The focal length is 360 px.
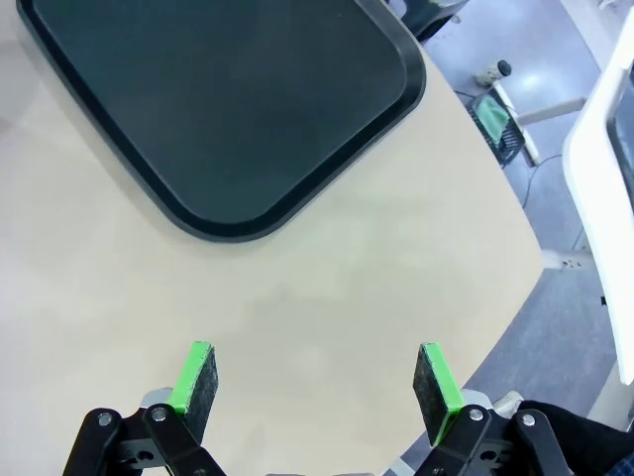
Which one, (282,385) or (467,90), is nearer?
(282,385)

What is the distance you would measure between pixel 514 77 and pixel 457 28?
0.424 meters

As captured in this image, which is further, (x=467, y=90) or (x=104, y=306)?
(x=467, y=90)

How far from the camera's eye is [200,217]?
0.791ft

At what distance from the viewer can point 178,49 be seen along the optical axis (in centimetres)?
23.1

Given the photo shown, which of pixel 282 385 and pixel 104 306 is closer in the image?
pixel 104 306

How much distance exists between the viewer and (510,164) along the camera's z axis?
4.963 feet

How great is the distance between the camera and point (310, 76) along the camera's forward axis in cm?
26.7

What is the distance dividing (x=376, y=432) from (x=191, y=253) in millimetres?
226

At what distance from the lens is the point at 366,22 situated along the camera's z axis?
28.5cm

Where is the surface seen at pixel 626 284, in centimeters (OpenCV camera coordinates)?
(57.6, 7.1, 48.5)

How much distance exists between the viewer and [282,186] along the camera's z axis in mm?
261

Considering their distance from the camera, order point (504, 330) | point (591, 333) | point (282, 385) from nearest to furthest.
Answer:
point (282, 385), point (504, 330), point (591, 333)

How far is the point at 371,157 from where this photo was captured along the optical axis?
290 millimetres

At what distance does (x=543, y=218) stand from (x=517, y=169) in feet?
1.040

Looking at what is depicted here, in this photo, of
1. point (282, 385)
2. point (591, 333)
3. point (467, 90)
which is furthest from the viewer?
point (591, 333)

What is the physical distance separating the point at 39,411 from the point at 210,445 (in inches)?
5.75

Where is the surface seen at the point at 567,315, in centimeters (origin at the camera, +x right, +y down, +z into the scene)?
(147.0, 41.3, 172.3)

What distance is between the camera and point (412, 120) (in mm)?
304

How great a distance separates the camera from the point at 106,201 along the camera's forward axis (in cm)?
22.0

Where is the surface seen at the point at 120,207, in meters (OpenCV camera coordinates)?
(-0.139, -0.027, 0.223)

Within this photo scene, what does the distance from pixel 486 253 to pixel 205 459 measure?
334 mm

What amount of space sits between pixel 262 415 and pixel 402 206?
20.9cm
